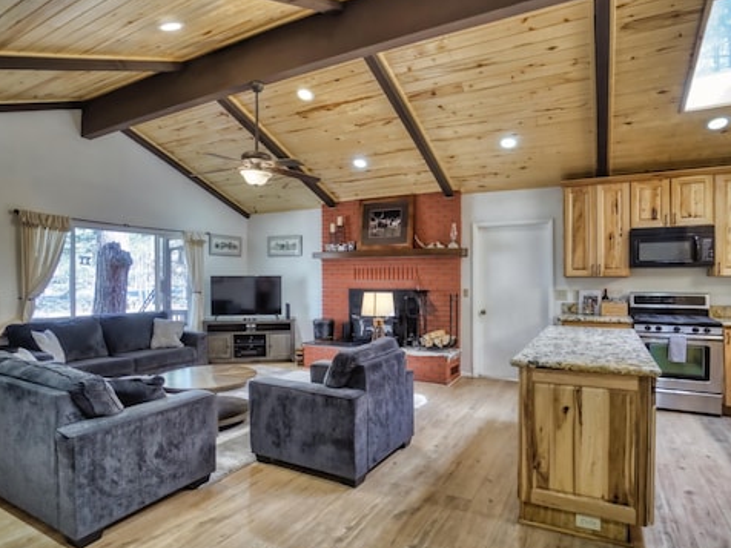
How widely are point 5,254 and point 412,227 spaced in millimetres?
5031

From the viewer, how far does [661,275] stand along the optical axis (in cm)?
521

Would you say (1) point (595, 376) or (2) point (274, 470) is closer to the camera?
(1) point (595, 376)

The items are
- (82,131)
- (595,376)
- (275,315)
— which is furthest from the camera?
(275,315)

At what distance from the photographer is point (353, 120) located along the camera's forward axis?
5303 mm

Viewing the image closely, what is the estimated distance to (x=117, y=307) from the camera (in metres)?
6.33

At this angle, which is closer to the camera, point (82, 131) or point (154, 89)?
point (154, 89)

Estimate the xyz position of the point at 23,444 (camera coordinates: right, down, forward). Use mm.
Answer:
(-1955, 977, 2575)

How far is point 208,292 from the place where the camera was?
7517 mm

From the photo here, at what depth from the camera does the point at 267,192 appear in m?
7.50

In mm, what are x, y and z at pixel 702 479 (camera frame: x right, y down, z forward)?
(2309, 1412, 3096)

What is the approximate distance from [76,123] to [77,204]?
1.02m

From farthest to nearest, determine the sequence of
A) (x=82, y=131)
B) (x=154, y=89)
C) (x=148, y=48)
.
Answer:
(x=82, y=131)
(x=154, y=89)
(x=148, y=48)

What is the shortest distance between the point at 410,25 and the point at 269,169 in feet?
5.52

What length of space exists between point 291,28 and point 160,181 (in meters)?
3.87

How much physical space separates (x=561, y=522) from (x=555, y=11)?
3.53 metres

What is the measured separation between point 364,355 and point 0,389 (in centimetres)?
228

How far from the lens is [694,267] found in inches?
198

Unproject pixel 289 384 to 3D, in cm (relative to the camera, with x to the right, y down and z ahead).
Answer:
(-56, 81, 330)

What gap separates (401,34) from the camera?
3401 mm

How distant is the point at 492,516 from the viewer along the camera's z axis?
2651 millimetres

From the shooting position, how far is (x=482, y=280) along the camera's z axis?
6.37 metres

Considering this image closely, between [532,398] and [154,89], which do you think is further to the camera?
[154,89]
